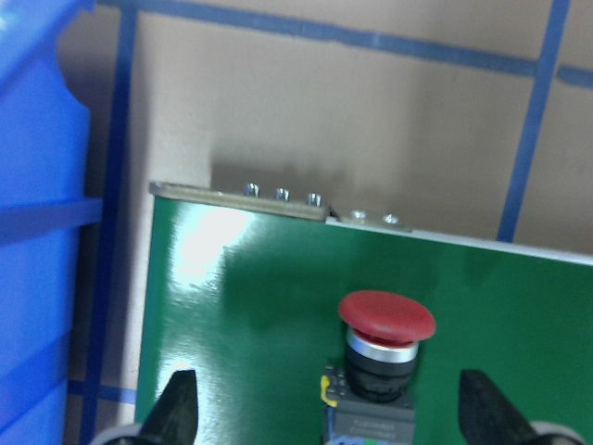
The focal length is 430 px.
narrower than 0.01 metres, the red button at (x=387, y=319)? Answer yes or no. No
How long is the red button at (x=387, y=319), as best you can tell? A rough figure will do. Approximately 4 centimetres
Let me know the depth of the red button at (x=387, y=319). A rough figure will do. Approximately 18 centimetres
